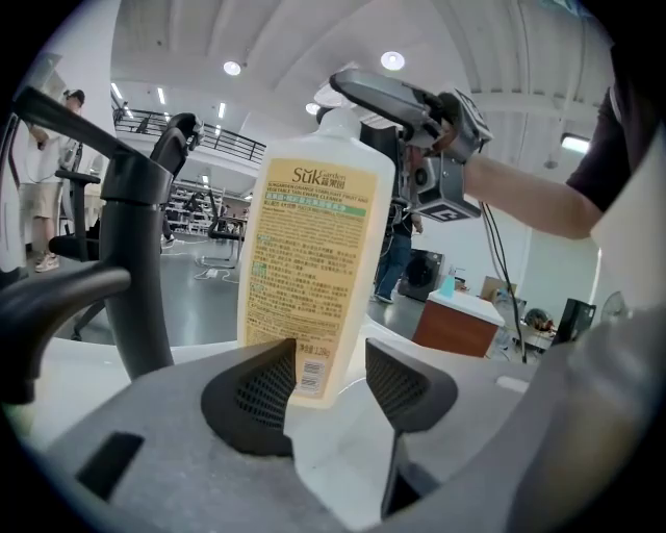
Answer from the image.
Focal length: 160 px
**The spot at column 450, row 243 or the spot at column 259, row 151, farther from camera?**
the spot at column 259, row 151

**Give the range difference of the spot at column 269, row 137 relative to the spot at column 212, row 169.**
65 cm

**distance from camera to the spot at column 414, row 290?**
259 cm

**Estimate the distance between the camera and the spot at column 433, row 271.**
238 cm

**How far is the spot at column 381, row 125 from the spot at column 433, row 271?**
476 cm

**Give the depth of the spot at column 381, row 125 relative to the camera.**
395 cm

**Taking depth into account, what's the distance between the spot at column 450, row 243 and the spot at column 259, row 151?**
660 cm

